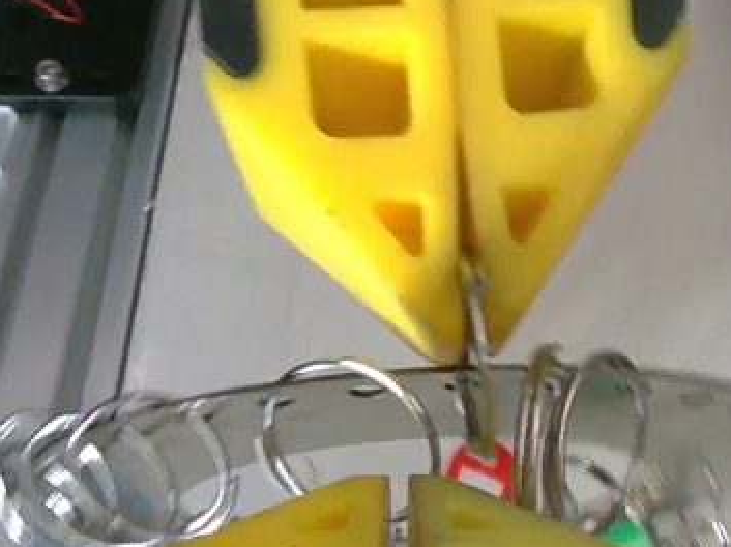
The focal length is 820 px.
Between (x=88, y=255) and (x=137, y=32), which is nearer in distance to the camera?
(x=88, y=255)

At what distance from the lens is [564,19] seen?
8.2 centimetres

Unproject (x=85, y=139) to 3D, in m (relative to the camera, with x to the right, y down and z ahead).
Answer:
(-0.112, -0.054, 0.328)

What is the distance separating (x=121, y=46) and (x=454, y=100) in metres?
0.290

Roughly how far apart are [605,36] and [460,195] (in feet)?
0.072

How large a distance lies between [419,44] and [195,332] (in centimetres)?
22.2

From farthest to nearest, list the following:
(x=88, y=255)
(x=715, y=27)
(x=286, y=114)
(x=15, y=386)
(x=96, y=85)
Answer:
1. (x=715, y=27)
2. (x=96, y=85)
3. (x=88, y=255)
4. (x=15, y=386)
5. (x=286, y=114)

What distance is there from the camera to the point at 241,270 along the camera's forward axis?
0.300 m

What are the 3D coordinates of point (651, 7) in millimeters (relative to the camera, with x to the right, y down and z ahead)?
(29, -27, 81)

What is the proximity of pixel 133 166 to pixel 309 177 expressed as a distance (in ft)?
0.846

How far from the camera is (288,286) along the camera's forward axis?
0.296 m

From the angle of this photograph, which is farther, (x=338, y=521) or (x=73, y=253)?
(x=73, y=253)

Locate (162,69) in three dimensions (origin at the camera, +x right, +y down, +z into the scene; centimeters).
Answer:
(-8.7, -8.8, 34.6)

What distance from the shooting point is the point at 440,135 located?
0.081 m

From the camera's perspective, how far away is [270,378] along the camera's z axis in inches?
11.03

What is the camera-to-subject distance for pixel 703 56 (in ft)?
1.147

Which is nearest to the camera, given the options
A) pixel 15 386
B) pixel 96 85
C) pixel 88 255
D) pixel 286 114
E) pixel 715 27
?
pixel 286 114

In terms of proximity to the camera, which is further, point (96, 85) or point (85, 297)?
point (96, 85)

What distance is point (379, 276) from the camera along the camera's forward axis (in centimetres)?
8.4

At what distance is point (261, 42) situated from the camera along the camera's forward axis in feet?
0.264

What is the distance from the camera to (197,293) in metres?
0.296

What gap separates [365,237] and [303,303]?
21.2cm

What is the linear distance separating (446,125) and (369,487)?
0.039m
